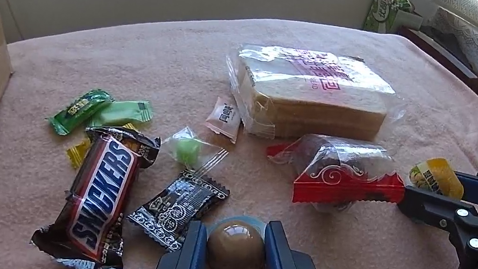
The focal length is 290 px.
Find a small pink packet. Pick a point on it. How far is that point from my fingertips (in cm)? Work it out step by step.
Where the fingertips would meet: at (234, 231), depth ≈ 13.1 cm
Small pink packet: at (225, 118), depth ≈ 18.4 cm
Ahead = object depth - fingertip depth = 18.4 - 13.1 = 5.3 cm
Right of the fingertips ≈ -0.6 cm
Down from the fingertips ≈ -5.9 cm
Straight-line distance = sqrt(ahead^2 + right^2 + down^2) = sqrt(5.3^2 + (-0.6)^2 + (-5.9)^2) = 8.0 cm
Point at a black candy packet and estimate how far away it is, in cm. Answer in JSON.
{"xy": [180, 209], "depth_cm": 12.9}
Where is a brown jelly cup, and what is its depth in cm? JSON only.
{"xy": [235, 248], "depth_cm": 11.1}
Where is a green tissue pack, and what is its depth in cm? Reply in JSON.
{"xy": [388, 8], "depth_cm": 77.6}
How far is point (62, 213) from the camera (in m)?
0.101
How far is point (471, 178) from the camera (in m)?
0.145
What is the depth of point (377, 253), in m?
0.136
